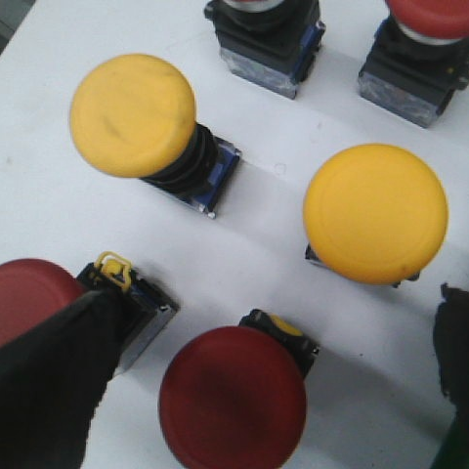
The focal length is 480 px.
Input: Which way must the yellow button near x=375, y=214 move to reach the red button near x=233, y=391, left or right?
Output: Left.
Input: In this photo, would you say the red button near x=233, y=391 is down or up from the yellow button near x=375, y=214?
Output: Down.
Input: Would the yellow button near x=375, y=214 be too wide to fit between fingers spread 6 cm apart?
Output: No.
